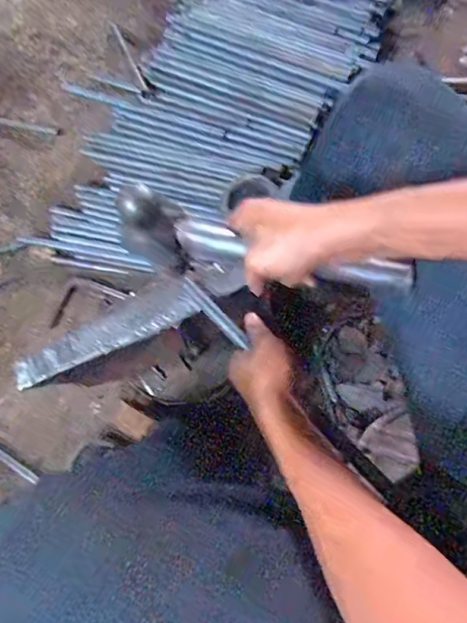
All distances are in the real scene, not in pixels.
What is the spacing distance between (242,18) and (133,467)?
2.857 ft

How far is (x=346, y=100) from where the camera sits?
0.88 metres

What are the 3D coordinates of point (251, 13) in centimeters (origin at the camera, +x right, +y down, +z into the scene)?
(3.7, -60.0, 92.2)

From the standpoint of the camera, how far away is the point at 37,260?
88.6cm

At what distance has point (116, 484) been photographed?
0.71m

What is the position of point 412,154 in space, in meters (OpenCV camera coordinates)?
(0.340, -0.297, 0.866)

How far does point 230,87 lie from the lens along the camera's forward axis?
2.910 feet

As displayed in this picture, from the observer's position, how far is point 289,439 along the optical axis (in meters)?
0.35

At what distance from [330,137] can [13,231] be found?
65.2 cm

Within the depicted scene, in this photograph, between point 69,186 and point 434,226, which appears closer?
point 434,226

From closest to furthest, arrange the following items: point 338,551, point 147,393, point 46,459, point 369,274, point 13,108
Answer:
point 338,551, point 369,274, point 147,393, point 46,459, point 13,108

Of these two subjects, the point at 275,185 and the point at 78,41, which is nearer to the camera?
the point at 275,185

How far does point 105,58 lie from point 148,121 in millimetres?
255

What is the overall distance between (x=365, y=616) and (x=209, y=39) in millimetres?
965

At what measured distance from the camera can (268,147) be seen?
878 millimetres

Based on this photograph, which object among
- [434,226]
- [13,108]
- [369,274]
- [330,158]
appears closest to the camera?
[434,226]

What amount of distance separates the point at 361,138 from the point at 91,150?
53.6 cm

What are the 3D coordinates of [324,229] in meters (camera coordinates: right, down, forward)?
(0.071, -0.064, 0.357)

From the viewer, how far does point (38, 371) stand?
49.6cm

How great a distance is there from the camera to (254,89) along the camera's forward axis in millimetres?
881

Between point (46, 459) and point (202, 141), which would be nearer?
point (46, 459)

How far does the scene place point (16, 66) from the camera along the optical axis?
40.65 inches

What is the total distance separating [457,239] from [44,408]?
2.385ft
